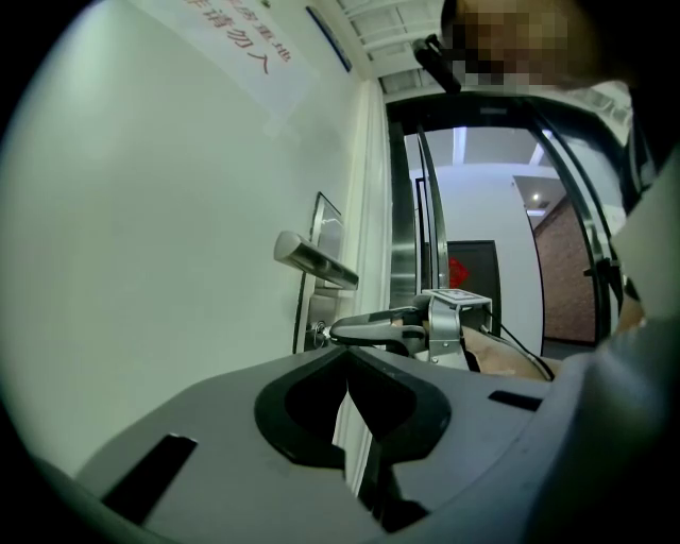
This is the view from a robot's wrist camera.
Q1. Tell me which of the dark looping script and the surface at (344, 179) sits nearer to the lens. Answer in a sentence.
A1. The camera can't see the dark looping script from here.

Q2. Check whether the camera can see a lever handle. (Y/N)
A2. Y

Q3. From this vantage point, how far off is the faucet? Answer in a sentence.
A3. I don't see the faucet anywhere in the frame.

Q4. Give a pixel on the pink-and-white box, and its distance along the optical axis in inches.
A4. I can't find the pink-and-white box in this picture.

